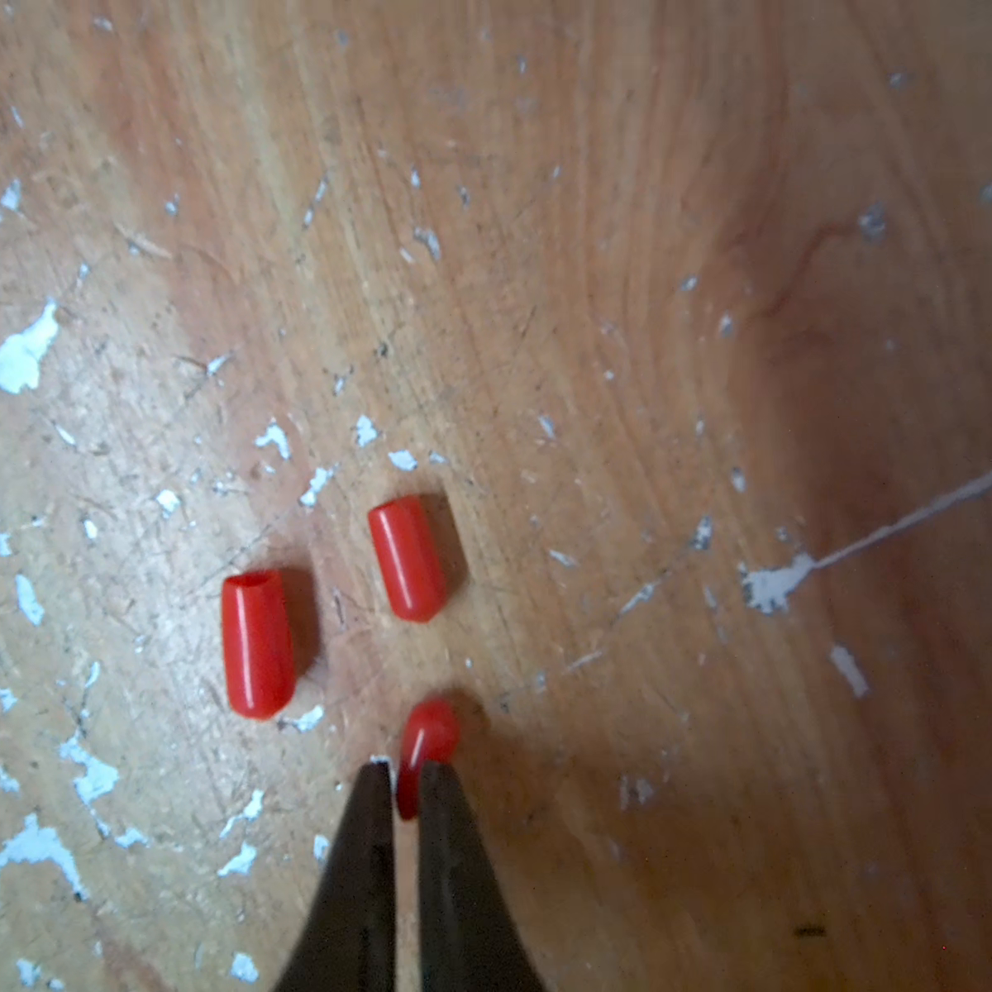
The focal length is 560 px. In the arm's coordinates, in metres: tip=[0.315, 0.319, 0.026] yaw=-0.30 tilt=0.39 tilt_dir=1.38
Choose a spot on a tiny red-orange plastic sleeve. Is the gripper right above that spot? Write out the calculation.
Tiny red-orange plastic sleeve: pixel (428, 737)
Where the gripper would land: (425, 803)
Offset right in the image: about 0.001 m
Offset up in the image: about 0.009 m
Image right, in the arm's axes = (cos(yaw), sin(yaw)) = (cos(-0.30), sin(-0.30)) = (0.955, -0.296)
Image up, in the arm's axes = (-sin(yaw), cos(yaw)) = (0.296, 0.955)
Move = offset right * image right + offset up * image up = 0.001 * (0.955, -0.296) + 0.009 * (0.296, 0.955) = (0.004, 0.008) m
Target = tip + move = (0.315, 0.319) + (0.004, 0.008) = (0.319, 0.327) m
Distance to move = sqrt(0.004^2 + 0.008^2) = 0.009 m
Lined up (within 0.02 m)? 0.009 < 0.02, so yes
